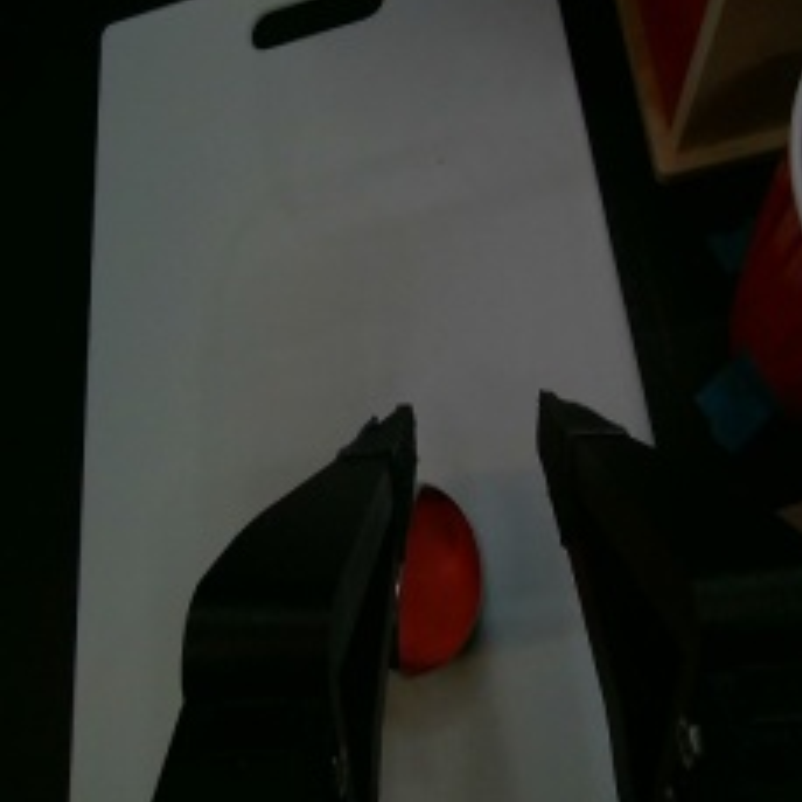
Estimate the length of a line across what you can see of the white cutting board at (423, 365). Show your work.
Real size ≈ 25.9 cm
Edge pixels: (93, 352), (635, 374)
Size in pixels = √((635 - 93)² + (374 - 352)²) = 542 px
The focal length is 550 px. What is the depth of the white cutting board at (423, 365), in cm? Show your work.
Depth = focal length · real size / size in pixels = 550 · 25.9 / 542 = 26.3 cm
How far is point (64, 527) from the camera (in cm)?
25.3
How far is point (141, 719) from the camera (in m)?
0.226
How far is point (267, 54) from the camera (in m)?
0.300
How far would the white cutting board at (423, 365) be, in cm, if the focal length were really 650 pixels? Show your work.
Depth = focal length · real size / size in pixels = 650 · 25.9 / 542 = 31.1 cm
